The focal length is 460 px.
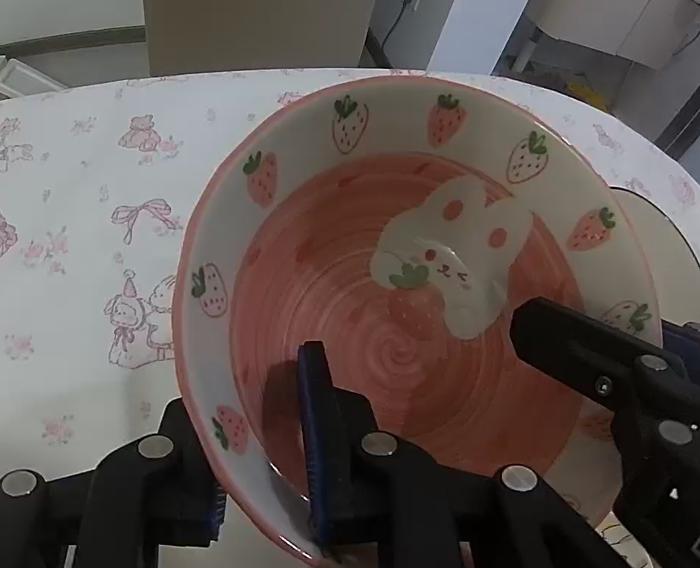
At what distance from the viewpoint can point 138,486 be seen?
65 mm

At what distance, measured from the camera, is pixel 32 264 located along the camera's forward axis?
186 millimetres

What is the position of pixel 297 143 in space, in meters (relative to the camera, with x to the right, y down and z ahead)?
(-0.012, -0.034, 0.105)

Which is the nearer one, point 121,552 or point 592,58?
point 121,552

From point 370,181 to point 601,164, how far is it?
31.1 centimetres

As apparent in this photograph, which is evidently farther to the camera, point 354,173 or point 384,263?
point 384,263

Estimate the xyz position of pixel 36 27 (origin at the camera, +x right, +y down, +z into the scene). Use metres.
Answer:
(-1.033, -0.868, 1.088)

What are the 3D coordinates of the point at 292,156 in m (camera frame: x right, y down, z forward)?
(-0.014, -0.031, 0.106)

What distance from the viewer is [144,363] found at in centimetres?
18.3

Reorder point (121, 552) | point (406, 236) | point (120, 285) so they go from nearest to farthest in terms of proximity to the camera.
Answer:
point (121, 552)
point (406, 236)
point (120, 285)

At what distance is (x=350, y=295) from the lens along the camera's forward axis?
0.141 meters

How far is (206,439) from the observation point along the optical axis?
7.3cm

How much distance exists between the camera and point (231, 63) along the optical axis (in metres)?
0.957

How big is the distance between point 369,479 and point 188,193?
0.194 meters

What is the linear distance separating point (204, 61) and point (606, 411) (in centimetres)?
106.5

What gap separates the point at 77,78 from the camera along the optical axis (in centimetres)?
116.1

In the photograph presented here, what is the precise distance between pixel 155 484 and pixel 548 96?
16.73 inches

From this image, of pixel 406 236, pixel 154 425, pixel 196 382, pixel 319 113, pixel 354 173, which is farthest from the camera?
pixel 154 425

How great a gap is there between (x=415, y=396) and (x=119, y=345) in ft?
0.424

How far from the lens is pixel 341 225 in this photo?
134mm

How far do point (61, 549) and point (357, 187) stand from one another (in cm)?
11.5

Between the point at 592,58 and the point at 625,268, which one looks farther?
the point at 592,58

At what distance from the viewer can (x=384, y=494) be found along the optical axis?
74 millimetres
